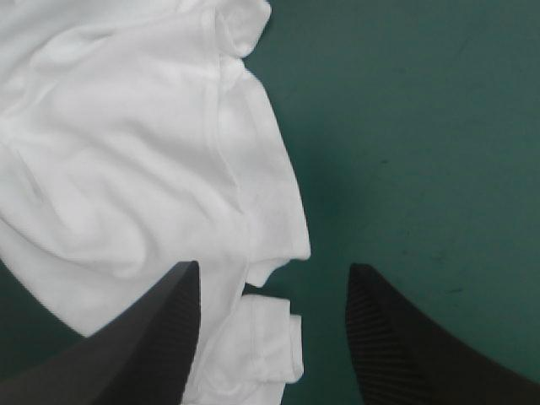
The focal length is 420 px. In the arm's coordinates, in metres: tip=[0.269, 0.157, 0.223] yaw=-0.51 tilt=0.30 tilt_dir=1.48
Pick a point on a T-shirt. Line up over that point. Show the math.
T-shirt: pixel (127, 143)
Where the gripper would land: (297, 217)
Offset right in the image ≈ -0.106 m
Offset up in the image ≈ 0.043 m
Image right, in the arm's axes = (cos(yaw), sin(yaw)) = (cos(-0.51), sin(-0.51)) = (0.873, -0.488)
Image up, in the arm's axes = (-sin(yaw), cos(yaw)) = (0.488, 0.873)
Move = offset right × image right + offset up × image up = -0.106 × (0.873, -0.488) + 0.043 × (0.488, 0.873) = (-0.072, 0.089) m
Goal = tip + move = (0.269, 0.157) + (-0.072, 0.089) = (0.197, 0.246) m
Distance to move = √((-0.072)² + 0.089²) = 0.114 m
Lined up before the move (within 0.02 m)? 0.114 ≥ 0.02, so no
